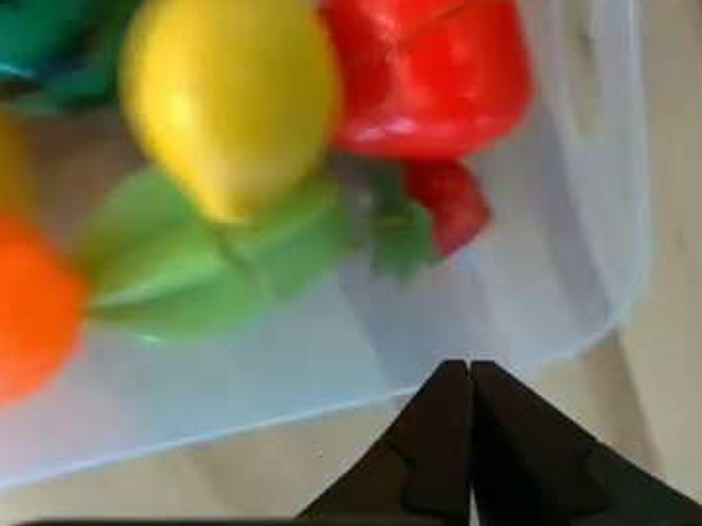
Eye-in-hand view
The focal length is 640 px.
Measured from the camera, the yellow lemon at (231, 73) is 13.2 cm away.
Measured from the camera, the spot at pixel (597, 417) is 23.6 cm away.
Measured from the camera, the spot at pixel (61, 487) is 22.5 cm away.
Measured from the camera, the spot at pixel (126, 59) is 15.4 cm away.
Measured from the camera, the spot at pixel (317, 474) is 23.2 cm away.
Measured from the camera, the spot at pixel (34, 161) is 19.5 cm away.
